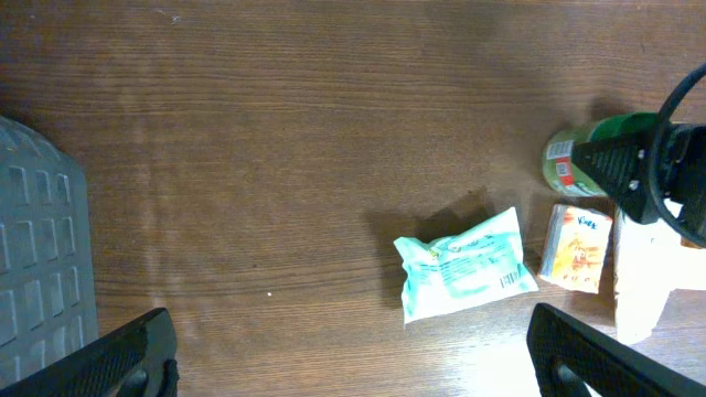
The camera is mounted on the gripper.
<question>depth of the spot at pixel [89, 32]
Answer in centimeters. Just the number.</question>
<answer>30.5</answer>
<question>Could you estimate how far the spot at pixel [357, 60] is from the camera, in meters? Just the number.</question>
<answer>0.335</answer>
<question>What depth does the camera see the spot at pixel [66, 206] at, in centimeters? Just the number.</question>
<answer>26.7</answer>
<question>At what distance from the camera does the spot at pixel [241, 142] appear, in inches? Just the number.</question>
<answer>12.7</answer>
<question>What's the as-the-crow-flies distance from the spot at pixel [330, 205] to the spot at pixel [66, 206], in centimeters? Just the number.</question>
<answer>20.5</answer>
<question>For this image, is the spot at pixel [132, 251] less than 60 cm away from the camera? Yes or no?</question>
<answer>Yes.</answer>
